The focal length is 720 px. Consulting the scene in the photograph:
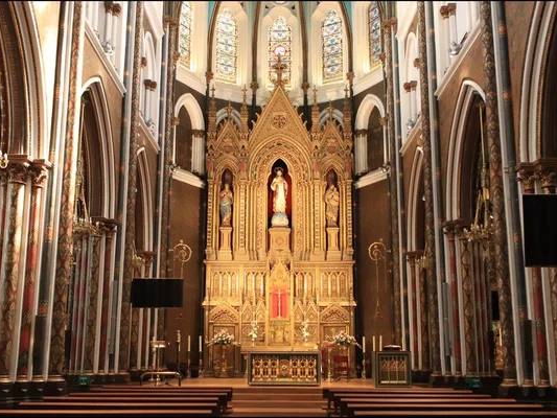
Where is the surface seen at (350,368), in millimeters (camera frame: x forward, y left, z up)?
(26426, -2662, -5883)

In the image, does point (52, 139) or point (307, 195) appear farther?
point (307, 195)

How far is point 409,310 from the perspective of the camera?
25.2 meters

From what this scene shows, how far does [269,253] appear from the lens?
2943 centimetres

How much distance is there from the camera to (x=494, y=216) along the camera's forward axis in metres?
14.9

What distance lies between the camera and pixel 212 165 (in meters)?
30.5

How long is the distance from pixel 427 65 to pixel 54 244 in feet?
42.1

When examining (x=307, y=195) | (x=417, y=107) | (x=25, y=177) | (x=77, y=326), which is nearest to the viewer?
(x=25, y=177)

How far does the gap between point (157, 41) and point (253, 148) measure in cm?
650

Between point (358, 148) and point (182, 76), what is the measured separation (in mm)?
8213

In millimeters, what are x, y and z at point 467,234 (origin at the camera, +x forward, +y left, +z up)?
(17949, -4751, -643)

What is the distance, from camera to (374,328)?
1122 inches

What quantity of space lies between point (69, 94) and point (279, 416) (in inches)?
322

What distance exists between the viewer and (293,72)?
111 feet

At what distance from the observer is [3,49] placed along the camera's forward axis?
1377 centimetres

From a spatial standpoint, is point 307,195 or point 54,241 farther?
point 307,195

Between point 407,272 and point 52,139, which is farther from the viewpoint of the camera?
point 407,272

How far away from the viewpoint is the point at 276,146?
31.0 m

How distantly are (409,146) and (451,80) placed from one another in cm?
592

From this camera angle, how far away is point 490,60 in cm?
1550

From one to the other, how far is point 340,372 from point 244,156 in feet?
33.7

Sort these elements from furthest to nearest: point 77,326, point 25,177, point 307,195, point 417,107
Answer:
point 307,195 > point 417,107 > point 77,326 > point 25,177

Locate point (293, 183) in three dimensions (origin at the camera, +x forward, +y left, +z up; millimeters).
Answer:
(30776, -629, 1100)
